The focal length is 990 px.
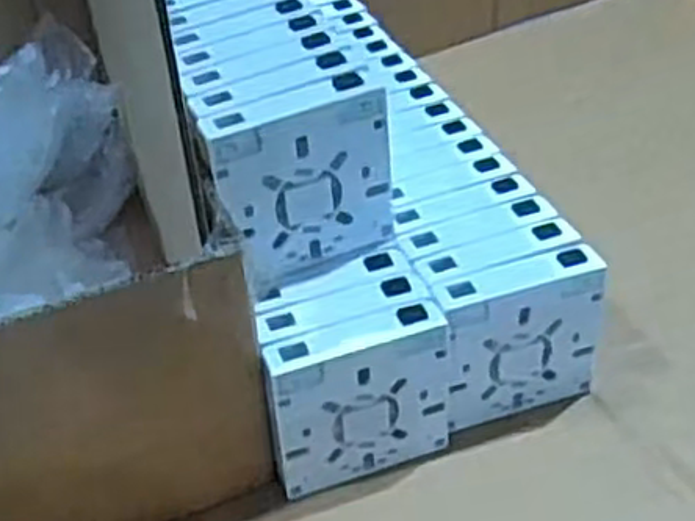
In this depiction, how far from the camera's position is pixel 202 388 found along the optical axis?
436 millimetres

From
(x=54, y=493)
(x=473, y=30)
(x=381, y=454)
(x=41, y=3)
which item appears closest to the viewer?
(x=54, y=493)

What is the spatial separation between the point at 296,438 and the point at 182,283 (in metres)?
0.11

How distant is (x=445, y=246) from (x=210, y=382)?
0.14m

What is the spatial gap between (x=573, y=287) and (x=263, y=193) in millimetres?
157

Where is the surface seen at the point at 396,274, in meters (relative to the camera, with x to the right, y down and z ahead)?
(0.024, 0.007, 0.485)

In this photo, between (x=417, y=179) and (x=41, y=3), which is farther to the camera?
(x=41, y=3)

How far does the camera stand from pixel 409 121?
0.59m

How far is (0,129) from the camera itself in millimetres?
525

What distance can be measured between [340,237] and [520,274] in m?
0.09

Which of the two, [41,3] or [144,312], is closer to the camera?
[144,312]

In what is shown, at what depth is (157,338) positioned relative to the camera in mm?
405

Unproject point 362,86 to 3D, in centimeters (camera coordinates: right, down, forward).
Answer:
(0.7, -7.9, 45.3)

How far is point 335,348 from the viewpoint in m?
0.45

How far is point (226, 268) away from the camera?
1.330 ft

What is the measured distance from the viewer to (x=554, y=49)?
800 mm

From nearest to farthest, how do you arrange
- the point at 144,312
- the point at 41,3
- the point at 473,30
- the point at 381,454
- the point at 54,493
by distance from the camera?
the point at 144,312 < the point at 54,493 < the point at 381,454 < the point at 41,3 < the point at 473,30

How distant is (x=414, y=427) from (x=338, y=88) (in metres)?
0.17

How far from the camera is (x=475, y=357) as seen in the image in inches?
19.33

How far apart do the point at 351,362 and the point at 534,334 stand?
3.94 inches

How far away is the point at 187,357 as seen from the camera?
1.376ft

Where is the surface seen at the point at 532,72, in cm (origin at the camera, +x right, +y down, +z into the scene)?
(14.9, -15.1, 80.7)

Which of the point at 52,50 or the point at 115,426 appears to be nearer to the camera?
the point at 115,426
